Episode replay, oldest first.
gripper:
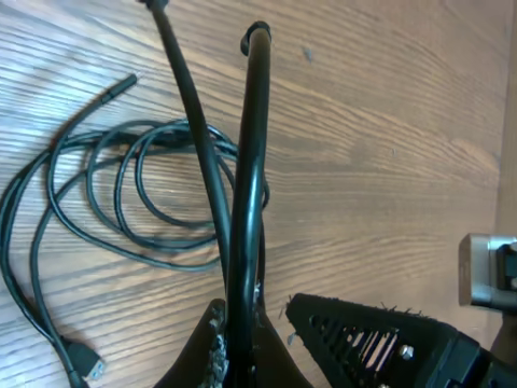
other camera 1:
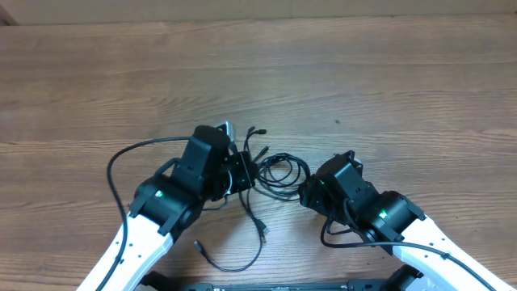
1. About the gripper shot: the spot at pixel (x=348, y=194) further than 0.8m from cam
nope
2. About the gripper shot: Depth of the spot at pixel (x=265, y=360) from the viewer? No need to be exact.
0.06m
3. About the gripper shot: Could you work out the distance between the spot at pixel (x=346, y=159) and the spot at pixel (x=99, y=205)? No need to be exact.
0.29m
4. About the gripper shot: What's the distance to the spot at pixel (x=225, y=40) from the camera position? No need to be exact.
0.31m
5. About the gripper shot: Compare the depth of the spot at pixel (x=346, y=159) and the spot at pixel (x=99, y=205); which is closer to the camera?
the spot at pixel (x=99, y=205)
